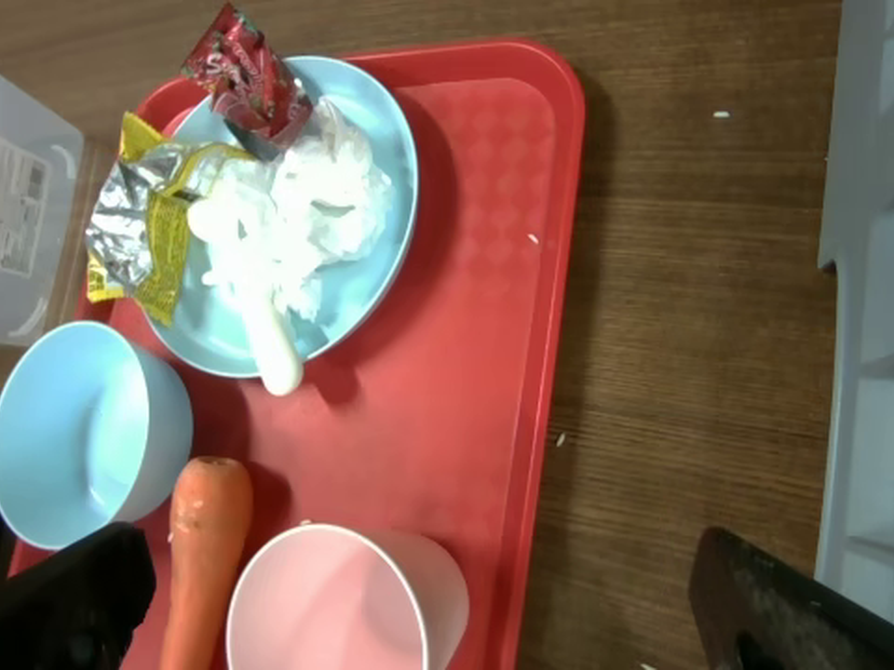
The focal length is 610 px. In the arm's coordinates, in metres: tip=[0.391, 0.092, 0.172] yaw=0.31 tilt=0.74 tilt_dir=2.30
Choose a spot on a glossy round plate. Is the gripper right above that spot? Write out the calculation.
Glossy round plate: at (203, 335)
Where the gripper would land: (562, 508)
Error right in the image ≈ -0.197 m
Error up in the image ≈ 0.090 m
Image right, in the arm's axes = (cos(yaw), sin(yaw)) = (cos(0.31), sin(0.31)) = (0.952, 0.305)
Image up, in the arm's axes = (-sin(yaw), cos(yaw)) = (-0.305, 0.952)
Move = error right · image right + error up · image up = -0.197 · (0.952, 0.305) + 0.090 · (-0.305, 0.952) = (-0.215, 0.026) m
Goal = tip + move = (0.391, 0.092) + (-0.215, 0.026) = (0.176, 0.118) m
Length of the move = √((-0.215)² + 0.026²) = 0.217 m
Lined up (within 0.02 m)? 0.217 ≥ 0.02, so no
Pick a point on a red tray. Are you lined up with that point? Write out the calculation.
Red tray: at (403, 445)
Where the gripper would land: (562, 508)
Error right in the image ≈ -0.074 m
Error up in the image ≈ 0.027 m
Image right, in the arm's axes = (cos(yaw), sin(yaw)) = (cos(0.31), sin(0.31)) = (0.952, 0.305)
Image up, in the arm's axes = (-sin(yaw), cos(yaw)) = (-0.305, 0.952)
Move = error right · image right + error up · image up = -0.074 · (0.952, 0.305) + 0.027 · (-0.305, 0.952) = (-0.079, 0.003) m
Goal = tip + move = (0.391, 0.092) + (-0.079, 0.003) = (0.312, 0.095) m
Length of the move = √((-0.079)² + 0.003²) = 0.079 m
Lined up (within 0.02 m)? 0.079 ≥ 0.02, so no
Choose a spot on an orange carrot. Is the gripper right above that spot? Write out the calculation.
Orange carrot: at (211, 494)
Where the gripper would land: (562, 508)
Error right in the image ≈ -0.158 m
Error up in the image ≈ 0.003 m
Image right, in the arm's axes = (cos(yaw), sin(yaw)) = (cos(0.31), sin(0.31)) = (0.952, 0.305)
Image up, in the arm's axes = (-sin(yaw), cos(yaw)) = (-0.305, 0.952)
Move = error right · image right + error up · image up = -0.158 · (0.952, 0.305) + 0.003 · (-0.305, 0.952) = (-0.151, -0.045) m
Goal = tip + move = (0.391, 0.092) + (-0.151, -0.045) = (0.240, 0.047) m
Length of the move = √((-0.151)² + (-0.045)²) = 0.158 m
Lined up (within 0.02 m)? 0.158 ≥ 0.02, so no
